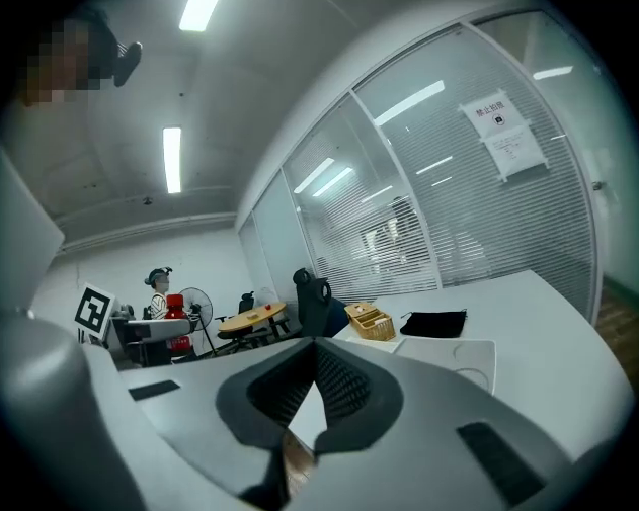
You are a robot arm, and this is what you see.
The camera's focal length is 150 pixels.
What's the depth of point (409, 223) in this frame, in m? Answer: About 0.87 m.
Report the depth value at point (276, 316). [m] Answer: About 2.25 m.
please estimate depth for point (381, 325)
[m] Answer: About 0.53 m.
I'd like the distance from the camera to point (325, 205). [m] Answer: About 1.30 m.
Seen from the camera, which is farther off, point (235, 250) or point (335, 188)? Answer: Point (235, 250).
